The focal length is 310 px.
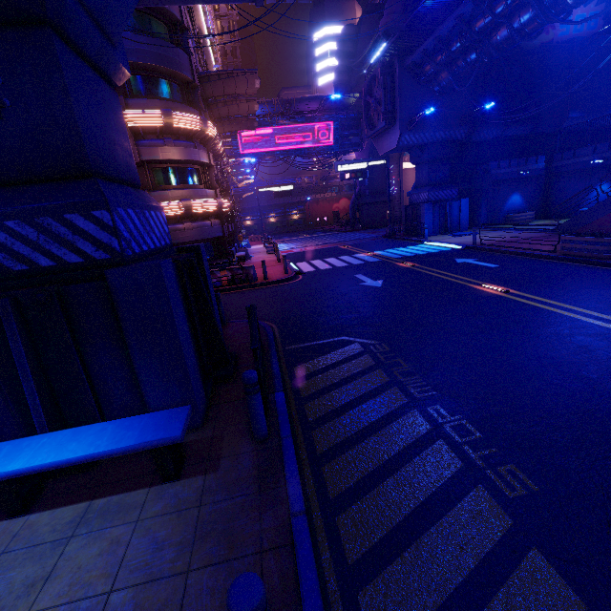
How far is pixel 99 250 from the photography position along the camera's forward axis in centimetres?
452

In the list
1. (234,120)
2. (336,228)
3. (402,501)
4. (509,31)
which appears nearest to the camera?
(402,501)

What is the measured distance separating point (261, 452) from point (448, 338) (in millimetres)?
5299

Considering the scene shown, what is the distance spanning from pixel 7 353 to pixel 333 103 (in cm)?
4316

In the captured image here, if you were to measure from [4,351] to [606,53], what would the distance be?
39.7 metres

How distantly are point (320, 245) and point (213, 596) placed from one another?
97.1ft

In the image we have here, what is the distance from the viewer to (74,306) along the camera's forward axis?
170 inches

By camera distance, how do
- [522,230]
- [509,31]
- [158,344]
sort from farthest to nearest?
[522,230] > [509,31] > [158,344]

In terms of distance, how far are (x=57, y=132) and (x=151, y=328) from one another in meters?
3.12

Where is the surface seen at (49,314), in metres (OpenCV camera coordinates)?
(-3.53, 0.13, 4.21)

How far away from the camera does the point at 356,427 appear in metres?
4.82

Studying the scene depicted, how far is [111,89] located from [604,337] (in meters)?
11.2

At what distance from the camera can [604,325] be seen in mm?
7078

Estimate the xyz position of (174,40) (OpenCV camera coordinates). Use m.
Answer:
(-7.77, -15.69, 18.09)

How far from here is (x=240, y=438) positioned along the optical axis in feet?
15.1

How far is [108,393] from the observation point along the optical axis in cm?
473

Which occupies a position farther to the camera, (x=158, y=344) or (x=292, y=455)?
(x=158, y=344)

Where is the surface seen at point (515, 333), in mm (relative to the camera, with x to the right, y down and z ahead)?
(4952, 665, 7219)

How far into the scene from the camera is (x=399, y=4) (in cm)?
2512

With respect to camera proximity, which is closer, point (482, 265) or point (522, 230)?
point (482, 265)

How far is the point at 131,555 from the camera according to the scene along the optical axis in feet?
10.3

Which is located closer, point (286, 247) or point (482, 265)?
point (482, 265)

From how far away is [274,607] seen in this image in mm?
2559
